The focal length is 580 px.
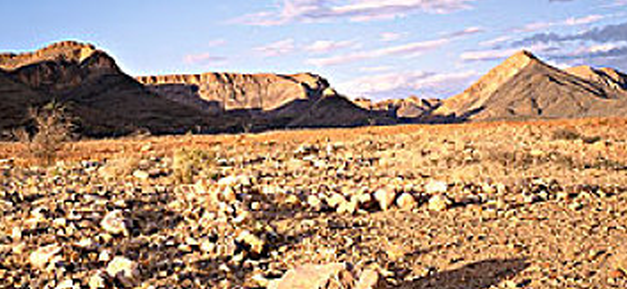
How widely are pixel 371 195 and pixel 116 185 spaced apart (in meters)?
3.97

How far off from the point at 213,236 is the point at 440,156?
24.6 feet

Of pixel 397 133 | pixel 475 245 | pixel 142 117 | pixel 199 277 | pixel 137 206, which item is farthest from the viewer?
pixel 142 117

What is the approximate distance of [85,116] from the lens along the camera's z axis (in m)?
60.6

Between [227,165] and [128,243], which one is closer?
[128,243]

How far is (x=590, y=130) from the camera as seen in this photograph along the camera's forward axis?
18.9m

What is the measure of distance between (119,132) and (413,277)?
165 ft

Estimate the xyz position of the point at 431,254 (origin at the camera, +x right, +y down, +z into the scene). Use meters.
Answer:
(1.01, 1.00, 5.43)

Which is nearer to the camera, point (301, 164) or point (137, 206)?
point (137, 206)

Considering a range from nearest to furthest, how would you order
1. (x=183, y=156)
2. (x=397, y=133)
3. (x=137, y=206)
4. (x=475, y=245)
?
(x=475, y=245), (x=137, y=206), (x=183, y=156), (x=397, y=133)

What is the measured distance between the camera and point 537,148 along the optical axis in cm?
1441

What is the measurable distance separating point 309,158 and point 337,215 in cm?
563

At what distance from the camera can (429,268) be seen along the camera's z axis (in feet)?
16.6

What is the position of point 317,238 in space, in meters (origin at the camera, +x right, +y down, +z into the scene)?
(0.01, 0.94, 5.83)

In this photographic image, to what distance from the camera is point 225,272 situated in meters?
4.89

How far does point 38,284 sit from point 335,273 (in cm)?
244

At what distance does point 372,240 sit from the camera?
5850 mm

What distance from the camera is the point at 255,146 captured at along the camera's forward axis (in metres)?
18.1

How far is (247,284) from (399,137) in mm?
14651

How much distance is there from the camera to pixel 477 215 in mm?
6728

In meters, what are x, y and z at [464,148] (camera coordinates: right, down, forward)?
(3.31, 0.12, 14.17)

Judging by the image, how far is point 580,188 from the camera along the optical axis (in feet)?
26.6

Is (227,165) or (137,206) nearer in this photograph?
(137,206)
